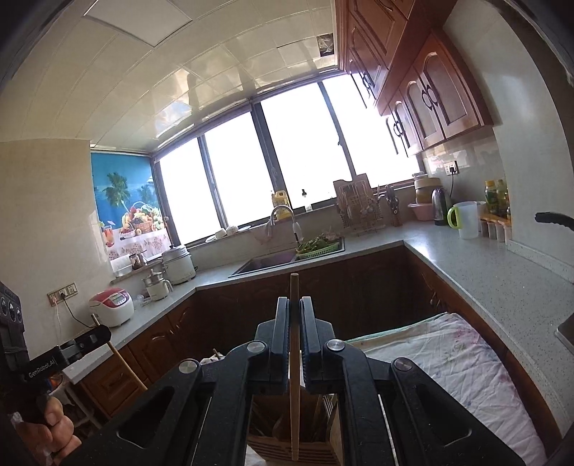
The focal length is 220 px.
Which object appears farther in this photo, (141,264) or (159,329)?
(141,264)

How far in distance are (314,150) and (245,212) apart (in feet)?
2.85

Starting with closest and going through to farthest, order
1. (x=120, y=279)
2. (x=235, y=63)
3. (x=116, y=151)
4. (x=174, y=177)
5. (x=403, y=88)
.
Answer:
(x=403, y=88) → (x=235, y=63) → (x=120, y=279) → (x=116, y=151) → (x=174, y=177)

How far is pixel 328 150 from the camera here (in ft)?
5.92

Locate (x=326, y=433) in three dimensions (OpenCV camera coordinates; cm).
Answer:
(4.2, 22.5, 19.0)

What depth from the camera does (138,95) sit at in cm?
102.0

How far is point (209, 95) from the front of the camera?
1519 millimetres

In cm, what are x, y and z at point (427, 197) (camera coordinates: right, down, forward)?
(91.0, -32.5, 126.2)

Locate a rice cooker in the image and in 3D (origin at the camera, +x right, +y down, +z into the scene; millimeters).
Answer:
(111, 306), at (-1051, 351, 929)

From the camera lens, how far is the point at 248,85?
62.20 inches

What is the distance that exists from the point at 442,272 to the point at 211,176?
211.9 centimetres

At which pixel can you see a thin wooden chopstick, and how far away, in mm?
(294, 373), 105 mm

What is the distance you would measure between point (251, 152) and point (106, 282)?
1722mm

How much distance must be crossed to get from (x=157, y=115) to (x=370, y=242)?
202.8 centimetres

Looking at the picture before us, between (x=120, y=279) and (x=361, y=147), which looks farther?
(x=361, y=147)

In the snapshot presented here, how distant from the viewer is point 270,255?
1829mm

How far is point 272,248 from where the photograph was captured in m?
1.87

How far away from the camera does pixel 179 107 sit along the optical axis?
1501 millimetres

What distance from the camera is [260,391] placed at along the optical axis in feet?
0.21
